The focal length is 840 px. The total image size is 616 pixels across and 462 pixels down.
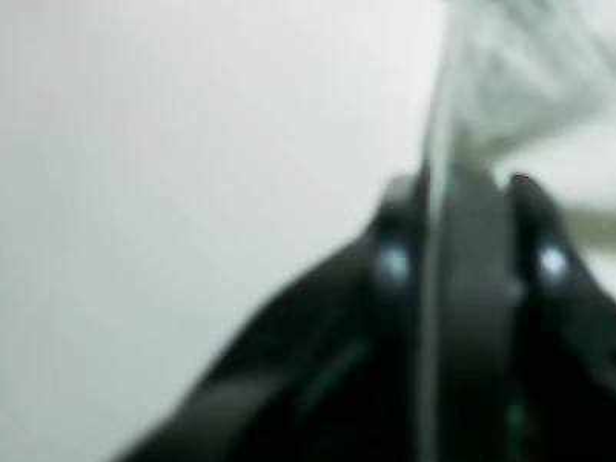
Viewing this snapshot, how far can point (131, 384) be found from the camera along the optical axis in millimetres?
242

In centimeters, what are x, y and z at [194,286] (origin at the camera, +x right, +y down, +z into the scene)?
(-3.1, 1.6, 24.6)

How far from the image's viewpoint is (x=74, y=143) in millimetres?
271

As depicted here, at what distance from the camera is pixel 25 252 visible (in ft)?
0.866

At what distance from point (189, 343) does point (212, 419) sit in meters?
0.166

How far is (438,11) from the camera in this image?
249mm

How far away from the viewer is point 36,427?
0.247 metres

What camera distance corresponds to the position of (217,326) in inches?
9.46

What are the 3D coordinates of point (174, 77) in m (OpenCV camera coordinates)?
(-0.039, -0.046, 0.268)

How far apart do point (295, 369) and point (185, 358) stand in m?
0.160

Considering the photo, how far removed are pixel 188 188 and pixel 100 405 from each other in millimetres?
67

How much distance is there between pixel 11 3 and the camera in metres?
0.292

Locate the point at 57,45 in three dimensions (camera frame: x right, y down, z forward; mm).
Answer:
(-77, -58, 283)

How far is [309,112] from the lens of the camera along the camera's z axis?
0.252 metres

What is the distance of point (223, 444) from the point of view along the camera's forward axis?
0.073 metres

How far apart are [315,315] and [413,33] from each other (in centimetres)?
17.3

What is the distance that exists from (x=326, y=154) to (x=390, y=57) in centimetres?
3.5
